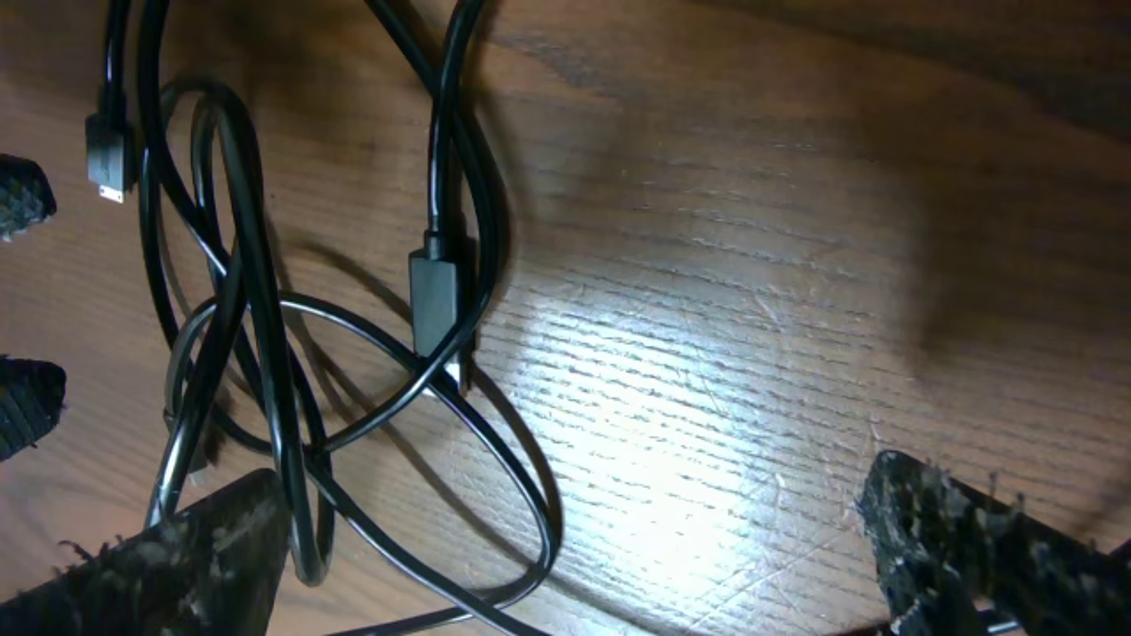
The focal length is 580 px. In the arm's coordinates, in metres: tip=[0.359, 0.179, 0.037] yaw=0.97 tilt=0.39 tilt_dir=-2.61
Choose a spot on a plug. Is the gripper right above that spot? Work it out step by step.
Plug: at (108, 133)
Spot straight below the gripper: (627, 415)
Offset right in the image ≈ -0.150 m
Offset up in the image ≈ 0.065 m
Image right, in the arm's axes = (cos(yaw), sin(yaw)) = (cos(0.97), sin(0.97)) = (0.565, 0.825)
Image up, in the arm's axes = (-sin(yaw), cos(yaw)) = (-0.825, 0.565)
Move = offset right × image right + offset up × image up = -0.150 × (0.565, 0.825) + 0.065 × (-0.825, 0.565) = (-0.138, -0.087) m
New position = tip + move = (0.359, 0.179) + (-0.138, -0.087) = (0.221, 0.092) m
Length of the move = √((-0.138)² + (-0.087)²) = 0.163 m
Lined up (within 0.02 m)? 0.163 ≥ 0.02, so no
